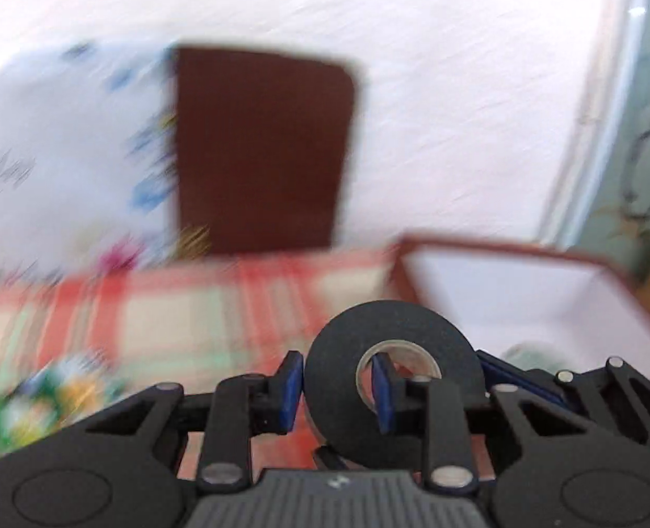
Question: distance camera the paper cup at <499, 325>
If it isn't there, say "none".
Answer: none

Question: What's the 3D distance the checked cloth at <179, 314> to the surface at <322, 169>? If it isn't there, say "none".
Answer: 21.2 cm

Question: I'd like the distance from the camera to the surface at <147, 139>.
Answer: That's 32.3 cm.

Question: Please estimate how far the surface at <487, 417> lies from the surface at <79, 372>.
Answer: That's roughly 25.1 cm.

